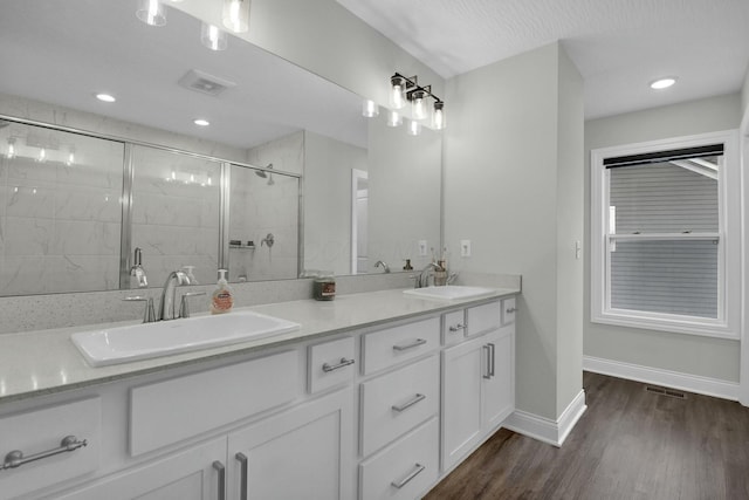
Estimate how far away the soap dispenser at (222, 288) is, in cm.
140.4
